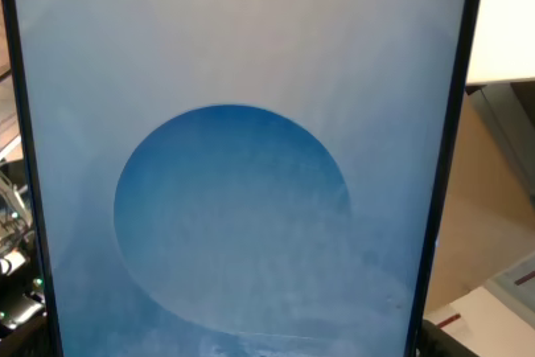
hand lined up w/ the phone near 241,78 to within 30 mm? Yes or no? no
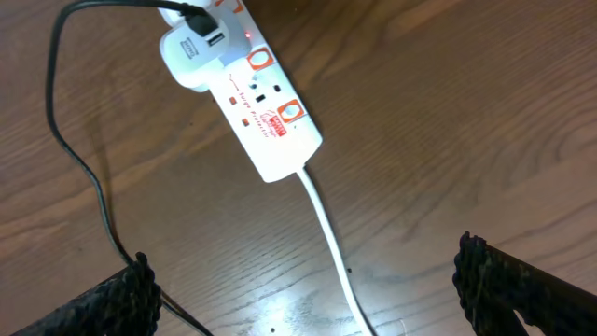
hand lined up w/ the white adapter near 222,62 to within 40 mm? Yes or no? no
